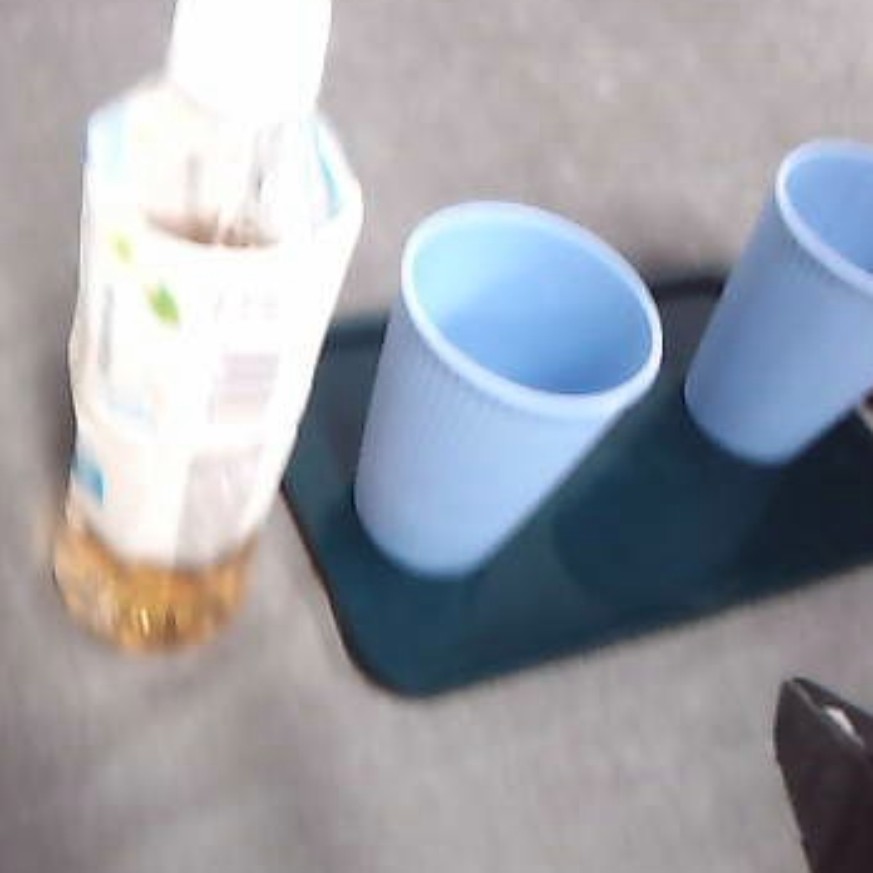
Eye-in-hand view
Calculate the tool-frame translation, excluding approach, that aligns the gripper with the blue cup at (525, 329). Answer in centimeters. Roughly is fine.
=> right: 6cm and down: 3cm
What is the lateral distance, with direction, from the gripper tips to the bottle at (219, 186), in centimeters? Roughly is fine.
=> left: 3cm
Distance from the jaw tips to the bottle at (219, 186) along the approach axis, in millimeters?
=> 140mm
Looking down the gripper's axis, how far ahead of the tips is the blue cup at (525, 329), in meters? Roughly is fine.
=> 0.27m
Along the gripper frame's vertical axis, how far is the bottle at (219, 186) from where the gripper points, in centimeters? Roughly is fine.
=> up: 4cm
